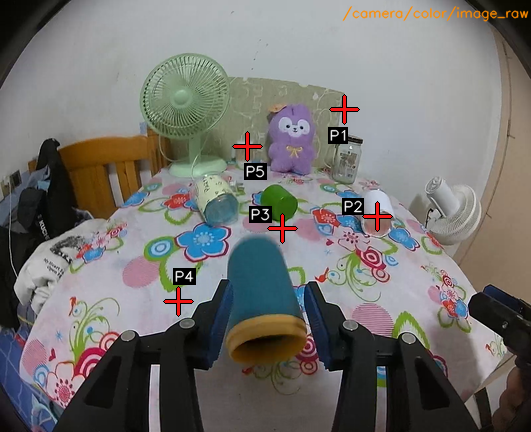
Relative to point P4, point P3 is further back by 13.5 cm.
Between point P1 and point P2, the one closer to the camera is point P2.
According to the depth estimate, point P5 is 58.5 cm from the camera.
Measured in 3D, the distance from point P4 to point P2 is 32.8 cm.
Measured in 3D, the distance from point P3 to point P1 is 51.6 cm.
